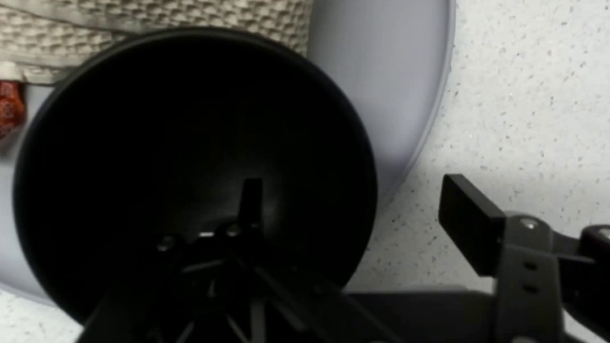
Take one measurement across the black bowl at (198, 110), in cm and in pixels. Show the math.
True span ~ 12.0 cm
Opposite edges: (13, 192), (368, 141)
Apparent span = sqrt((368 - 13)**2 + (192 - 141)**2) = 359 px
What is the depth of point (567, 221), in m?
0.24
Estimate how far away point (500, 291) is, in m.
0.09
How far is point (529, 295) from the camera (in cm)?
8.6
